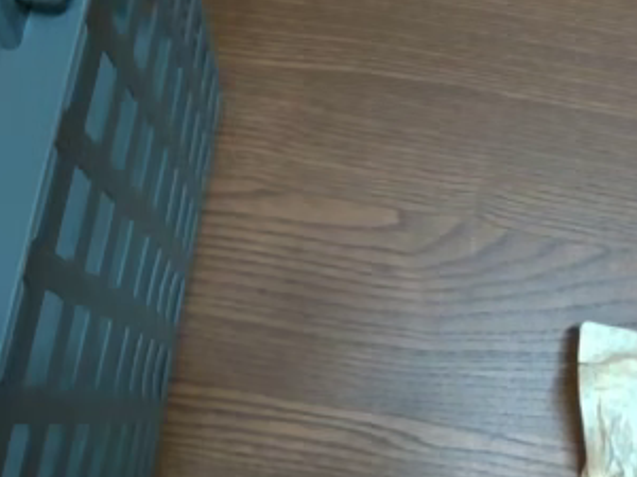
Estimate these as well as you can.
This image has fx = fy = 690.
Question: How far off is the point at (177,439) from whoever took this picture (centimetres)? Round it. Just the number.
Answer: 40

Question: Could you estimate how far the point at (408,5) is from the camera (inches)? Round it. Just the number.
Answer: 18

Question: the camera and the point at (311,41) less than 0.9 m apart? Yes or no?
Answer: Yes

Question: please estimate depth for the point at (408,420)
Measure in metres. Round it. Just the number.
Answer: 0.39

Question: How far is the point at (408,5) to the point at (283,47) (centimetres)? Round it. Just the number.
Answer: 9

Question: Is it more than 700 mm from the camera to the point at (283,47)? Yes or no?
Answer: No

